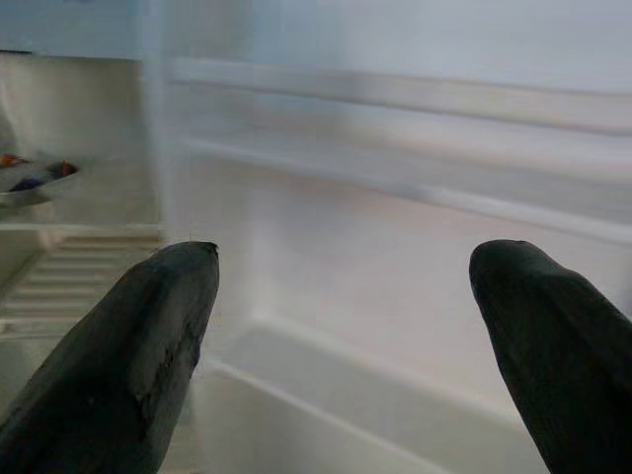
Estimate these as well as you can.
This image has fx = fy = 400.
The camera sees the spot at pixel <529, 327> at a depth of 2.9 inches.
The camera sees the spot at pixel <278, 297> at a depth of 13.8 inches.
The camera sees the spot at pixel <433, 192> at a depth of 8.6 inches.
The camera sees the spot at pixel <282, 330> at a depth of 14.0 inches.
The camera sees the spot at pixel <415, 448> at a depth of 10.6 inches.
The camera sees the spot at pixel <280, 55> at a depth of 9.8 inches.
